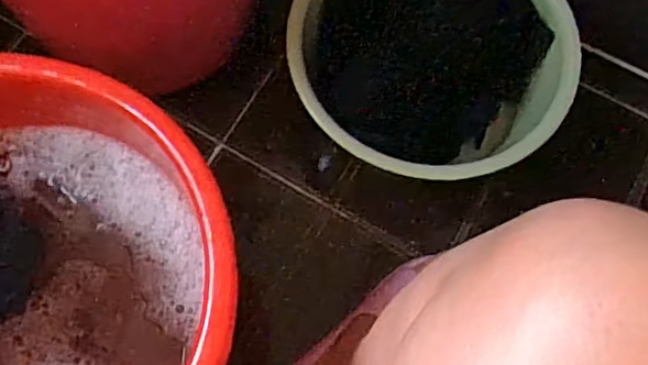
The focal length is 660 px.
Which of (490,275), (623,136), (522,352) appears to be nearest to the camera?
(522,352)

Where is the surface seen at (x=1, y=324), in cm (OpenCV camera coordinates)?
(-25.6, 11.3, 51.7)

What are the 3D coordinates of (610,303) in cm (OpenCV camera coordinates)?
(10.8, 4.6, 25.6)

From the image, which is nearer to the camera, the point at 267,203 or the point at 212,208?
the point at 212,208

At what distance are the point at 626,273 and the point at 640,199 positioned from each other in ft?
2.21

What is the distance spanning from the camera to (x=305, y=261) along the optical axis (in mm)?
752

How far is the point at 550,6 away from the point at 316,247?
37.6 centimetres

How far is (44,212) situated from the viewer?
0.55 metres

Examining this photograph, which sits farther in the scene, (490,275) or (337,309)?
(337,309)

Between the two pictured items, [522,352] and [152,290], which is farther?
[152,290]

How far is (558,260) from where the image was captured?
0.897 ft

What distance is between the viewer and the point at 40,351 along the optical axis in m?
0.51

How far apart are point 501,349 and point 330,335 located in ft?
1.47

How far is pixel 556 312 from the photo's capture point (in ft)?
0.85

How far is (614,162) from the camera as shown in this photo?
924 millimetres

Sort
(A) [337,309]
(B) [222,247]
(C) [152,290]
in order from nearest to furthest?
1. (B) [222,247]
2. (C) [152,290]
3. (A) [337,309]

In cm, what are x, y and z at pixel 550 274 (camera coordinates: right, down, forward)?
(9.1, 3.7, 27.0)

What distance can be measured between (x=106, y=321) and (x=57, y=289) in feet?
0.16

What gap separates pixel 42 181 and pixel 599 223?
1.477 feet

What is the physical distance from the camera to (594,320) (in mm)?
254

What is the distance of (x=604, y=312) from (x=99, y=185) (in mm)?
426

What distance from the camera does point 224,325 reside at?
443 mm

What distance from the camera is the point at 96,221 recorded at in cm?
54.8
